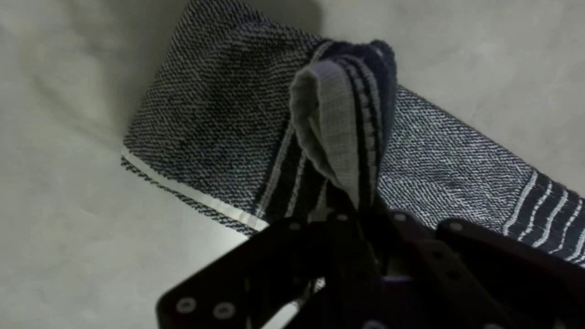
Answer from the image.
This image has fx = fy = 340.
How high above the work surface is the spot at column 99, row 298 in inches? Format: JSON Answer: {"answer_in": 0.0}
